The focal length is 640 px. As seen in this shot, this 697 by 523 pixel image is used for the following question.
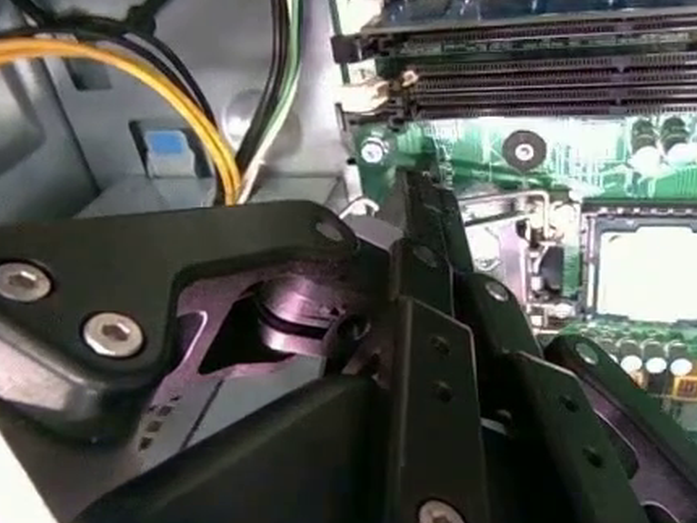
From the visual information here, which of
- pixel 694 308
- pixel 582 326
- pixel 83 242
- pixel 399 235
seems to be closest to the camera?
pixel 83 242

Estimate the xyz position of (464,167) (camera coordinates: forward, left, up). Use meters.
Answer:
(0.187, -0.034, 0.028)

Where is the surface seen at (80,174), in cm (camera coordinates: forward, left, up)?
(24.0, 9.9, 3.2)

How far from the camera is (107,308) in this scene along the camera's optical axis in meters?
0.076

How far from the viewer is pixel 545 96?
0.533ft

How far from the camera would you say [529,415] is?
9.1 centimetres

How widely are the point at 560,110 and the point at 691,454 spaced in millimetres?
93

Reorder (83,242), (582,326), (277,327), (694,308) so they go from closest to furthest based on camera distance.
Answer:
(83,242), (277,327), (694,308), (582,326)

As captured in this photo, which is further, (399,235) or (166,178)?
(166,178)

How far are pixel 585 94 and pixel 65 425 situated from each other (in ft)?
0.459

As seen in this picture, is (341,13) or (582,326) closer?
(341,13)

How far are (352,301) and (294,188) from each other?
10.3 cm

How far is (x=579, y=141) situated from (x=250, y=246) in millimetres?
110

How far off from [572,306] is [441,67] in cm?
8.9

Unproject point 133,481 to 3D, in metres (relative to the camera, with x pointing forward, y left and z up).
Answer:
(0.063, 0.021, -0.021)

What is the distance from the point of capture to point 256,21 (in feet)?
0.617

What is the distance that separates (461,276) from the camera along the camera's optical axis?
13.0 cm

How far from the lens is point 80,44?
136 mm

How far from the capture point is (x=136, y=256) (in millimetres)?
86

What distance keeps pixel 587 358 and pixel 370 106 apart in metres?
0.085

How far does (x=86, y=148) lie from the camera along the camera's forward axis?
236mm

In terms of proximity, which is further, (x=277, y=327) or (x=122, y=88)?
(x=122, y=88)

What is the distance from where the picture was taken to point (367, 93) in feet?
0.531
